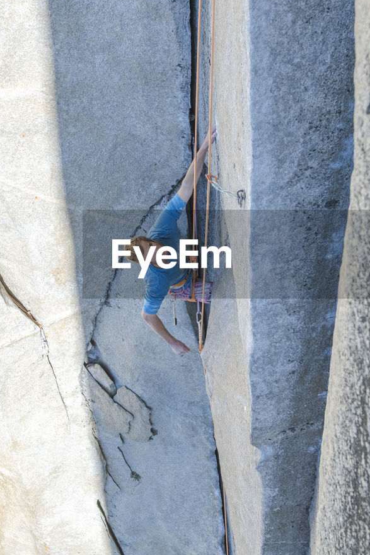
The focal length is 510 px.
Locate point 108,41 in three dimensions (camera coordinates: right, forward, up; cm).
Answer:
(-36, 231, 111)

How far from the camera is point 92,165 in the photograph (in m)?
2.50

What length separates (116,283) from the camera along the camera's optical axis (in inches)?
110

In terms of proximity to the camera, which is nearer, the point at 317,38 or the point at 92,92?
the point at 317,38

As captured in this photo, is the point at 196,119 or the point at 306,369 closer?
the point at 306,369

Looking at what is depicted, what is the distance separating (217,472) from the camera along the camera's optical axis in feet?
9.89

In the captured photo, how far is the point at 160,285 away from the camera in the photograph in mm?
2259

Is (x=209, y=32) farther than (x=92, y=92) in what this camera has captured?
No

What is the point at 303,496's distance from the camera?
5.87 feet

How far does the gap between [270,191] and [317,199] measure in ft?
0.44

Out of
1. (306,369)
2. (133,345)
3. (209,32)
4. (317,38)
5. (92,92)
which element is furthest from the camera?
(133,345)

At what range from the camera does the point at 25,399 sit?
2833 mm

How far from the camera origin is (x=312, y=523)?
180 centimetres

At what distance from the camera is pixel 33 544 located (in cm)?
322

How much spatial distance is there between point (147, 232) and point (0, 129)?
0.89m

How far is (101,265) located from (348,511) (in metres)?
1.78

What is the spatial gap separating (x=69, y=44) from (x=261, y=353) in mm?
1675

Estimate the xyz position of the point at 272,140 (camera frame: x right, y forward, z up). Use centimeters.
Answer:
(22, 129, 35)

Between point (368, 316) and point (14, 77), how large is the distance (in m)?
1.93

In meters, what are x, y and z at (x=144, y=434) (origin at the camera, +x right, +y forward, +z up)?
(-0.24, 3.05, -0.93)

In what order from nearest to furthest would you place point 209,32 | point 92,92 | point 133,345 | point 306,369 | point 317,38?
1. point 317,38
2. point 306,369
3. point 209,32
4. point 92,92
5. point 133,345

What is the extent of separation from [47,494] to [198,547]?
97 centimetres

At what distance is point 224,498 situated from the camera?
3044mm
